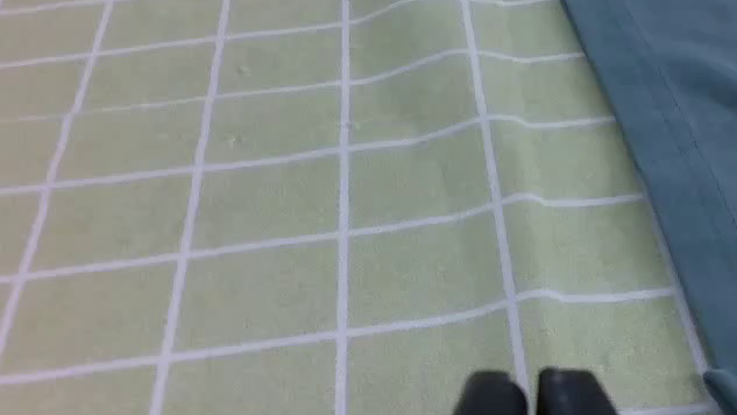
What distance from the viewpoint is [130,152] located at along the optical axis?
14.83 inches

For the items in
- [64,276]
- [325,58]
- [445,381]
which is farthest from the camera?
[325,58]

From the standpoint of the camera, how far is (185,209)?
13.77 inches

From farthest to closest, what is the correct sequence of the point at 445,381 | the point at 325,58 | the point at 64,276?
the point at 325,58 > the point at 64,276 > the point at 445,381

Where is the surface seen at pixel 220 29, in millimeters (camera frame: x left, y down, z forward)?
(58, -70, 425)

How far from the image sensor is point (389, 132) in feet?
1.187

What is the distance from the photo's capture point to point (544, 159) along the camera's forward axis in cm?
33.8

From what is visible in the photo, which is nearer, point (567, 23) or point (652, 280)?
point (652, 280)

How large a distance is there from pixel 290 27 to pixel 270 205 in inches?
4.02

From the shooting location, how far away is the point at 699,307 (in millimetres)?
283

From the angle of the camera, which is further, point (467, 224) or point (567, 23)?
point (567, 23)

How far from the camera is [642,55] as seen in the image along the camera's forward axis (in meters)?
0.369

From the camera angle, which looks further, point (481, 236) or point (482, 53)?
point (482, 53)

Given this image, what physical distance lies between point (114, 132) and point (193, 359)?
0.378 feet

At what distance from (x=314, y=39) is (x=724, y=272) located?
0.622ft

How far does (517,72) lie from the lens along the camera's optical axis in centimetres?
37.5

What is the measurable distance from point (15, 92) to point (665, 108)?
240 mm

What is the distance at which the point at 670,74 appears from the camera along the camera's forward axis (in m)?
0.359

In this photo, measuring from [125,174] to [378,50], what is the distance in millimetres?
102

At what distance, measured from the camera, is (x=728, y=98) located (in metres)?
0.345

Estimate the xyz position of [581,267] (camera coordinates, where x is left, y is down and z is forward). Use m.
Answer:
(-0.062, 0.018, 0.302)

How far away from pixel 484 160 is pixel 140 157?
0.393ft

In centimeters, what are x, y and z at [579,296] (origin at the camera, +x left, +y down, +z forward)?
(-5.9, 2.5, 29.3)
